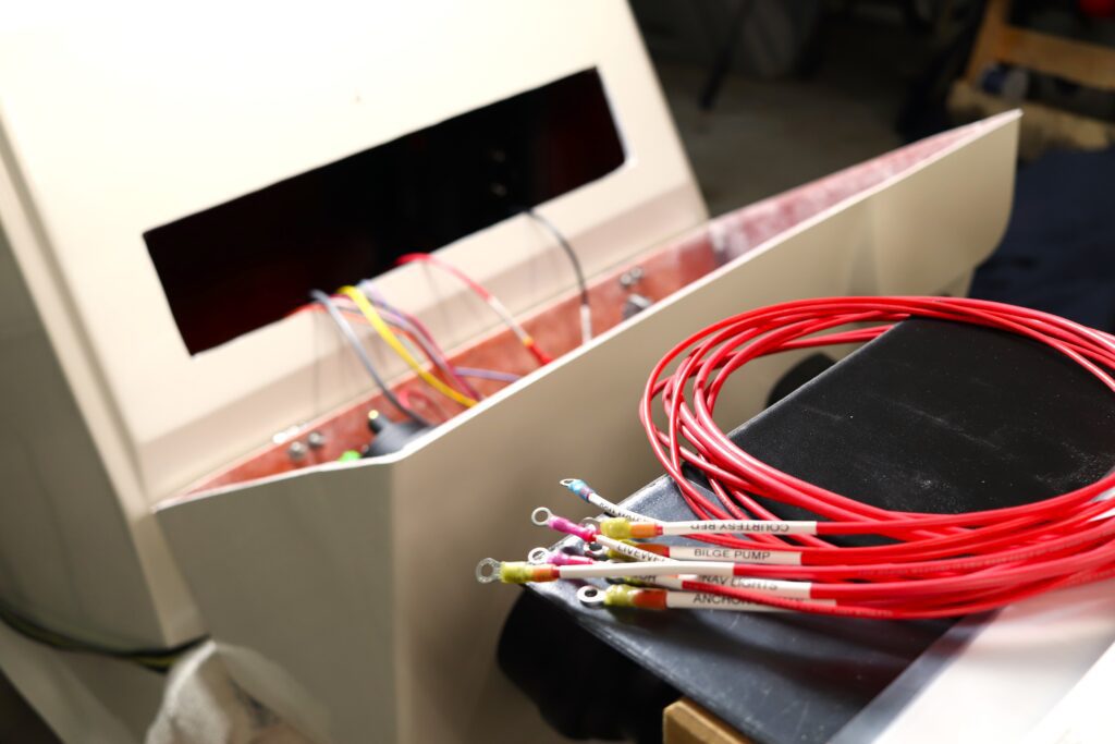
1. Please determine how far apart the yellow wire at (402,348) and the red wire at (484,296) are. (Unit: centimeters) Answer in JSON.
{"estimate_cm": 9.9}
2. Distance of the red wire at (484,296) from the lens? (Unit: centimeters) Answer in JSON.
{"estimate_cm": 119.8}
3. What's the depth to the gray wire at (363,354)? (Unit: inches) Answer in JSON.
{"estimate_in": 44.0}
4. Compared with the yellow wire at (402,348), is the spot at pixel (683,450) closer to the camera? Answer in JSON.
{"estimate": true}
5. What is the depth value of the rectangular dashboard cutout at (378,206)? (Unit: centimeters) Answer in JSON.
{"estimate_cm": 129.0}
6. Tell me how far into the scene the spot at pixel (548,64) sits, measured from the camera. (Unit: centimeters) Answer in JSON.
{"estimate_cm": 124.1}
